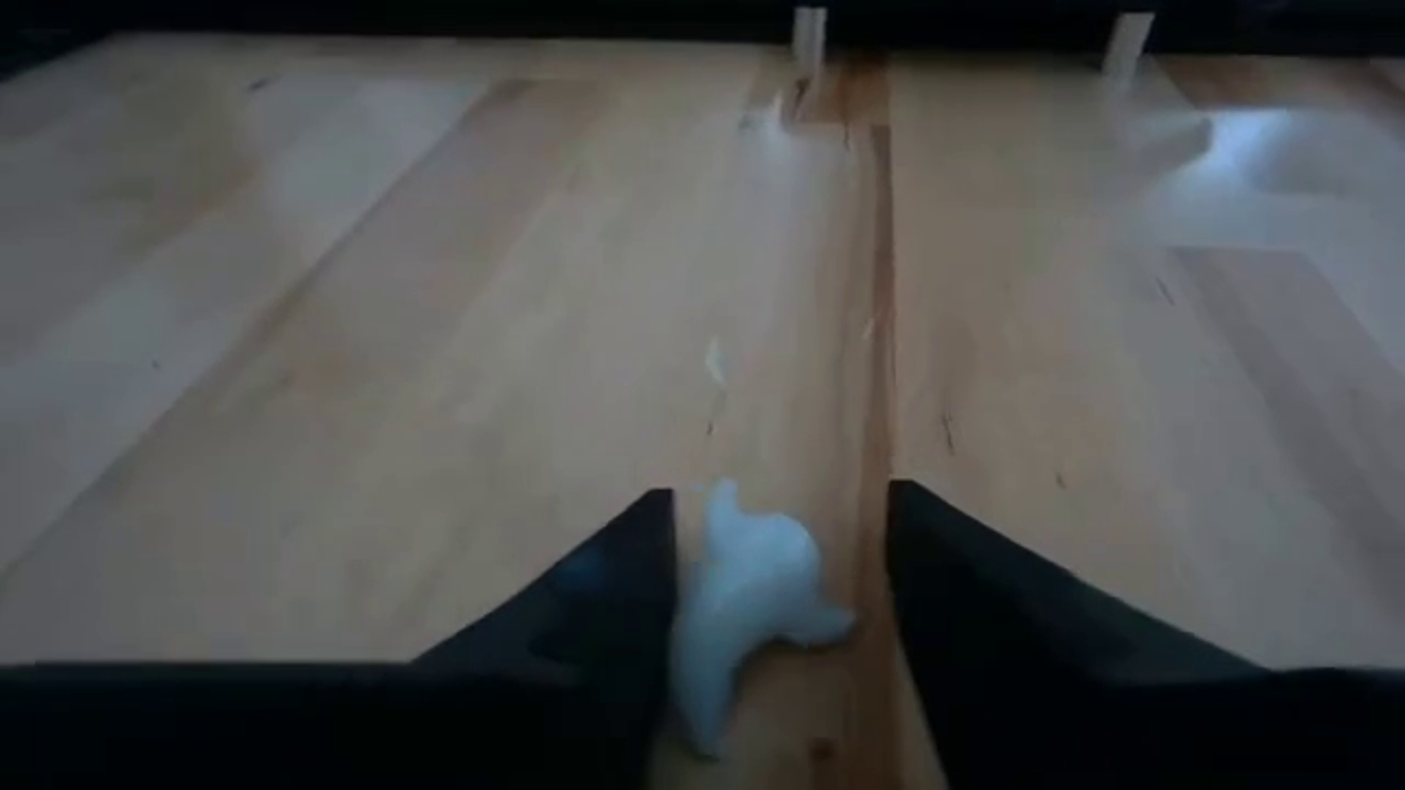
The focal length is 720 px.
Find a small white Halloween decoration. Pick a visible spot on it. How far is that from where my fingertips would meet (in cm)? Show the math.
Where the fingertips would meet: pixel (776, 519), depth ≈ 10.9 cm
Small white Halloween decoration: pixel (754, 602), depth ≈ 9.5 cm
Forward = object depth − fingertip depth = 9.5 − 10.9 = -1.4 cm
Right of the fingertips ≈ -0.4 cm
Down from the fingertips ≈ 0.9 cm
Total distance = √(forward² + right² + down²) = √((-1.4)² + (-0.4)² + 0.9²) = 1.7 cm
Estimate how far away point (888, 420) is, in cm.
13.0
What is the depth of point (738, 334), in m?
0.15
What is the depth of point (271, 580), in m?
0.11
